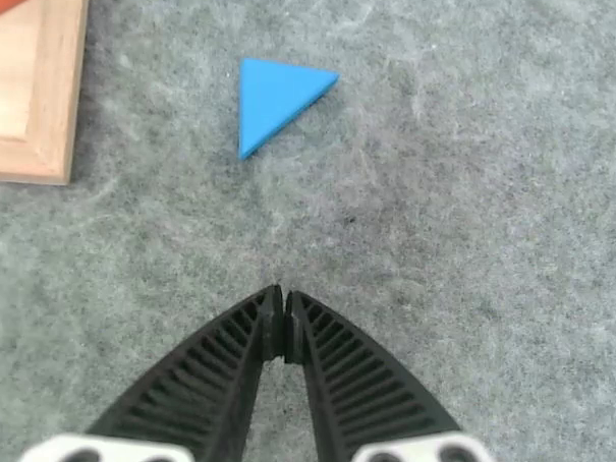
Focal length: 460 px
> depth from camera for the blue triangle at (280, 98)
Use cm.
16.2 cm
> Work out how far pixel (595, 151) is from the camera's viewpoint. Use cm.
21.1 cm
> Pixel (294, 245) — depth in cm?
16.2 cm
> I need to know: is pixel (6, 434) over 21 cm from the camera?
no
